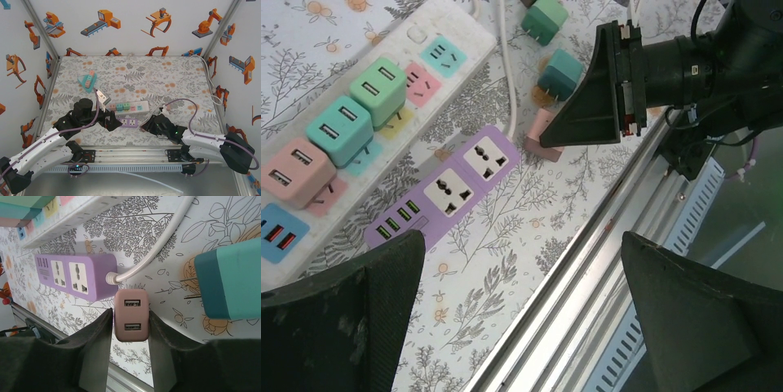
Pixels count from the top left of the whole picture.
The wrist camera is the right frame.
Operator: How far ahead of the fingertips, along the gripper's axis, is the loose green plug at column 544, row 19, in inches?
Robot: 12.4 in
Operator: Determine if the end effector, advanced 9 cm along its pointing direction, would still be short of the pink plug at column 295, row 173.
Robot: no
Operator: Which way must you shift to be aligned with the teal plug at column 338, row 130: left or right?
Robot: left
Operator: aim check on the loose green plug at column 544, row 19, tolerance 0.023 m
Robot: no
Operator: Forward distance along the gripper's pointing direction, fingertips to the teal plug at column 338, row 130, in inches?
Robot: 3.7 in
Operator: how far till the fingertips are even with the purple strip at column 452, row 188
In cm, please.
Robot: 11.0 cm
